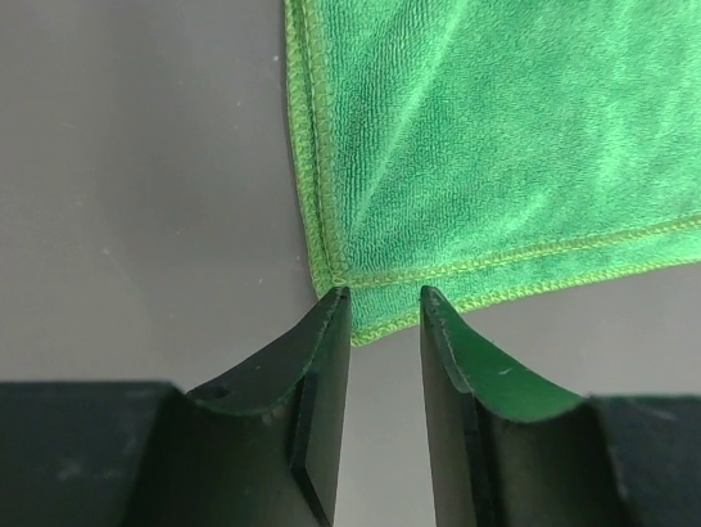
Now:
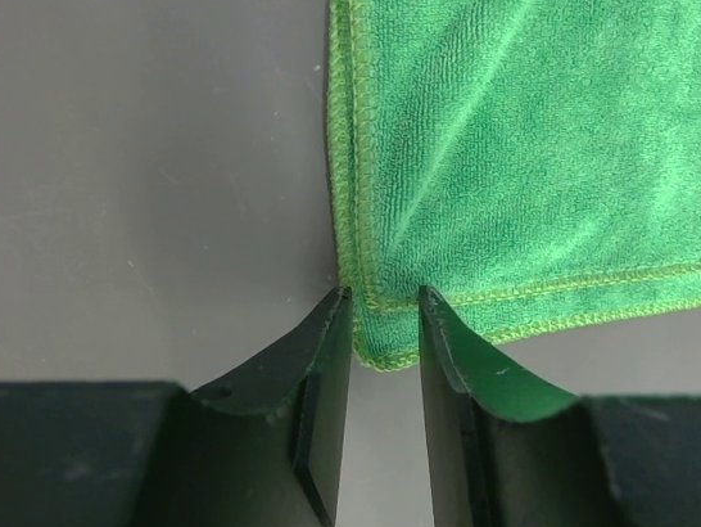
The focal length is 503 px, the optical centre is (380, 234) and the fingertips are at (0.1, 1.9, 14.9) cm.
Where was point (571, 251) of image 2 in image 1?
[525, 222]
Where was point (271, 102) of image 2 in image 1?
[233, 93]
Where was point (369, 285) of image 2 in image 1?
[336, 262]
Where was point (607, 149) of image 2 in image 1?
[553, 125]
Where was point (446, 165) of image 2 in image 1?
[402, 145]
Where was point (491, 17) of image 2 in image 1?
[434, 5]
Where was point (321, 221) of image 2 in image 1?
[287, 204]
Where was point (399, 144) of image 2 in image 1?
[356, 127]
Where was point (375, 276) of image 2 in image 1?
[341, 254]
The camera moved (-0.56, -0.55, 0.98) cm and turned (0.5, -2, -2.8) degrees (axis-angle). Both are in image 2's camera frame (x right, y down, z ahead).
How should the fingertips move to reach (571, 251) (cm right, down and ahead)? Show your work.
Match in image 1: (525, 222)
Lens distortion: small
With the camera's turn undone = (525, 222) rotated by (-0.5, 2, 2.8) degrees = (545, 234)
Disparity in x = 545 - 571 = -26 px
Pixels from centre = 545 - 380 = 165 px
Depth = (focal length * move right - pixels from centre * move ahead) / disparity = (503 * (-0.56) - 165 * 0.98) / (-26) = (-281.68 - 161.7) / (-26) = -443.38 / (-26) = 17.1 cm
Right of the camera = (x - centre x) * depth / focal length = (571 - 380) * 17.1 / 503 = 6.5 cm
Down from the camera = (y - centre y) * depth / focal length = (251 - 234) * 17.1 / 503 = 0.6 cm
From the fingertips = (right, down, depth) - fingertips = (6.5, 0.6, 17.1) - (0.1, 1.9, 14.9) = (6.4, -1.3, 2.2) cm
Between the fingers? no
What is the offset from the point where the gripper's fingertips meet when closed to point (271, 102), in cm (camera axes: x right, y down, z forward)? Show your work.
Match in image 1: (233, 93)
Lens distortion: small
With the camera's turn undone = (233, 93) rotated by (-0.5, 2, 2.8) degrees = (259, 93)
Disparity in x = 259 - 271 = -12 px
Pixels from centre = 259 - 380 = -121 px
Depth = (focal length * move right - pixels from centre * move ahead) / disparity = (503 * (-0.56) - (-121) * 0.98) / (-12) = (-281.68 - (-118.58)) / (-12) = -163.1 / (-12) = 13.6 cm
Right of the camera = (x - centre x) * depth / focal length = (271 - 380) * 13.6 / 503 = -2.9 cm
Down from the camera = (y - centre y) * depth / focal length = (102 - 234) * 13.6 / 503 = -3.6 cm
From the fingertips = (right, down, depth) - fingertips = (-2.9, -3.6, 13.6) - (0.1, 1.9, 14.9) = (-3.0, -5.5, -1.3) cm
Between the fingers? no
